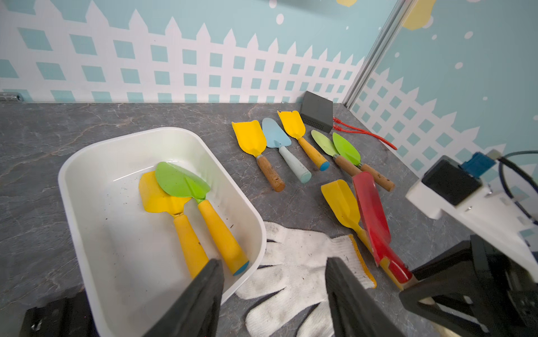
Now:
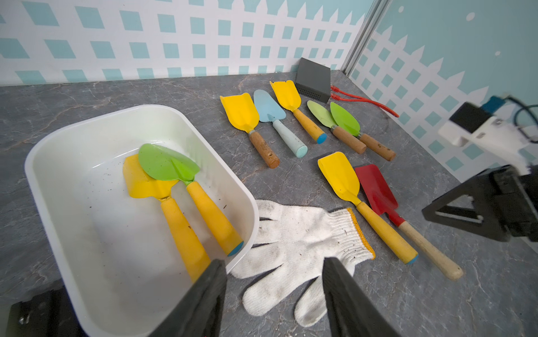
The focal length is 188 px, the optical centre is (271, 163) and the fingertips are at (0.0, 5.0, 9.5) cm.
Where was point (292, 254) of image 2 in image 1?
[295, 277]
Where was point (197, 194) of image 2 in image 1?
[208, 212]
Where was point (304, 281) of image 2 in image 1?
[306, 306]
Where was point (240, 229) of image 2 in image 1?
[246, 250]
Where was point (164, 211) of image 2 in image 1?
[176, 227]
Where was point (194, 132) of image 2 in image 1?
[209, 154]
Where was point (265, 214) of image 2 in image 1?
[270, 235]
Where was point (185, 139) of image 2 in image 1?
[199, 160]
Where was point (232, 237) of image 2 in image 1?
[239, 257]
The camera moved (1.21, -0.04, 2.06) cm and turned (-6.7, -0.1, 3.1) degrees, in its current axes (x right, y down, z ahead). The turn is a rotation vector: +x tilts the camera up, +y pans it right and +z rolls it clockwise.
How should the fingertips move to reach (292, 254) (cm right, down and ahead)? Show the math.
In image 1: (295, 277)
Lens distortion: small
With the camera's turn undone = (295, 277) rotated by (6.7, 0.1, -3.1) degrees = (299, 247)
Shift in x = 299 − 292 = 7 px, too small to triangulate
Estimated depth ≈ 25.6 cm
Right of the camera ≈ 2.8 cm
Down from the camera ≈ 11.6 cm
Offset = (right, down, depth) − fingertips = (2.8, 11.6, 25.6) − (0.0, 5.0, 9.5) = (2.8, 6.6, 16.1) cm
Would closing now pinch that exact spot? no
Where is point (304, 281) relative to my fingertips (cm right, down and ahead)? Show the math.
In image 1: (306, 306)
Lens distortion: small
With the camera's turn undone = (306, 306) rotated by (6.7, 0.1, -3.1) degrees = (310, 272)
Shift in y = 272 − 281 = -9 px, too small to triangulate
Estimated depth ≈ 24.0 cm
Right of the camera ≈ 4.2 cm
Down from the camera ≈ 14.2 cm
Offset = (right, down, depth) − fingertips = (4.2, 14.2, 24.0) − (0.0, 5.0, 9.5) = (4.2, 9.2, 14.5) cm
Would closing now pinch that exact spot? no
